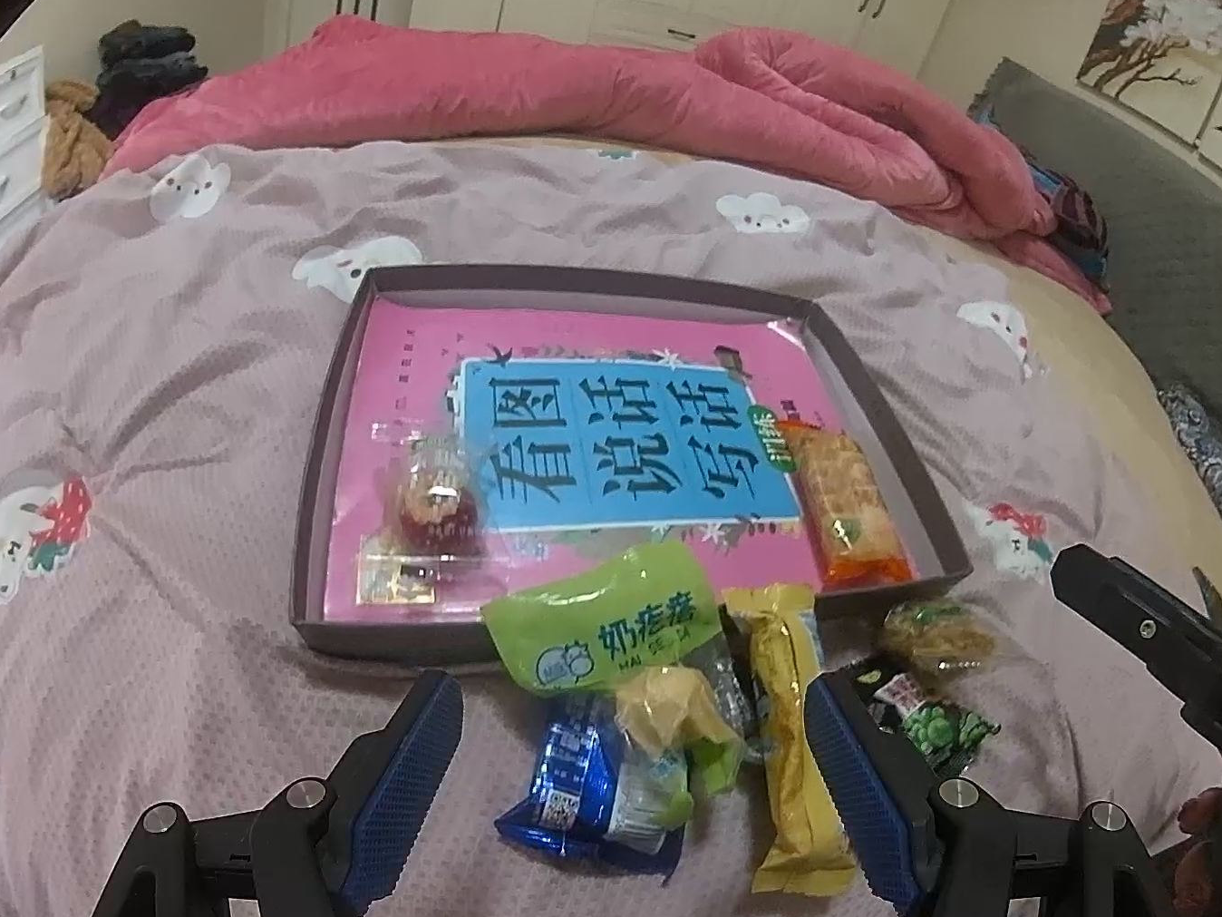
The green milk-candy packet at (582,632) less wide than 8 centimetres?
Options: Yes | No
Yes
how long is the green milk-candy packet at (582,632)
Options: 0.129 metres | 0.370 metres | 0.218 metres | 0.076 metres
0.076 metres
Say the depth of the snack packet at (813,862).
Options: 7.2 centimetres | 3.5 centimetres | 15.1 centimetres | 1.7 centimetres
15.1 centimetres
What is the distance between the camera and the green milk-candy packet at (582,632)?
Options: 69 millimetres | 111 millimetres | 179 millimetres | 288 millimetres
179 millimetres
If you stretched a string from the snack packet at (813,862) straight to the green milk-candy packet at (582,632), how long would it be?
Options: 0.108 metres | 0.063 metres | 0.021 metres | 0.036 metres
0.108 metres
